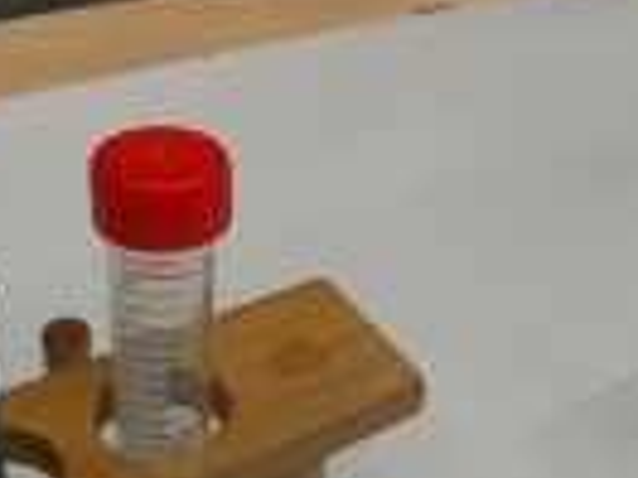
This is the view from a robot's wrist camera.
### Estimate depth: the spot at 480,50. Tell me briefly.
48.2 cm, roughly.

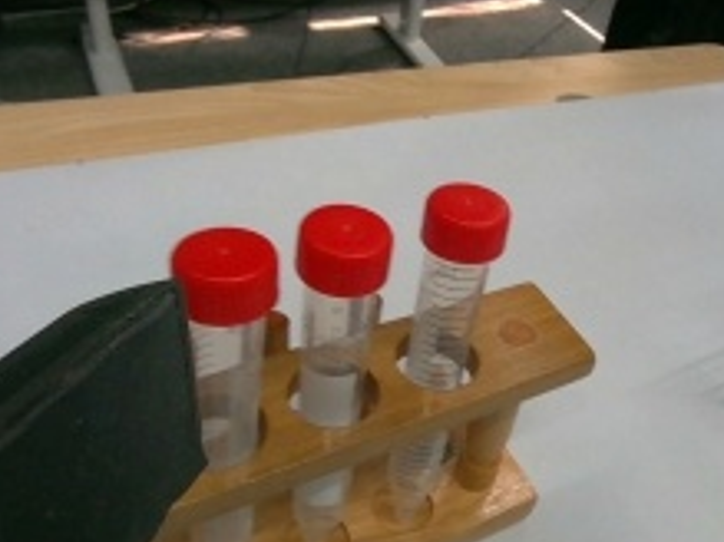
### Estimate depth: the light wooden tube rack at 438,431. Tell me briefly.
18.6 cm, roughly.

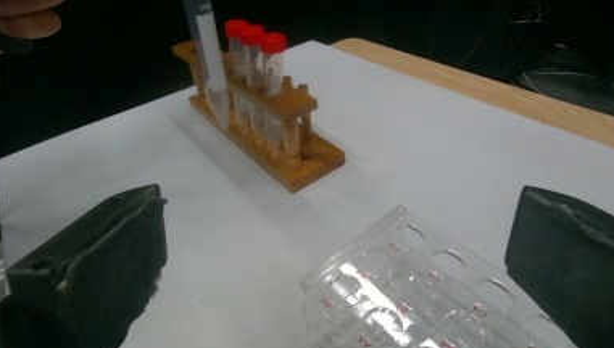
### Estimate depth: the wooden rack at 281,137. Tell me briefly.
32.2 cm, roughly.

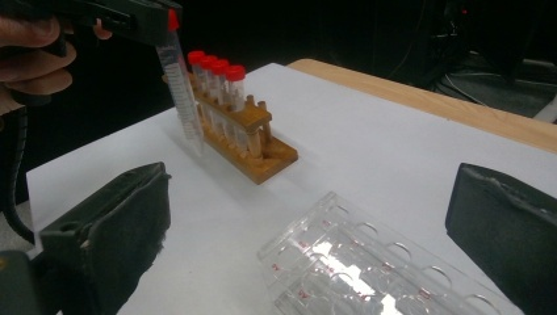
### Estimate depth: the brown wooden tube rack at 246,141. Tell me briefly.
35.0 cm, roughly.

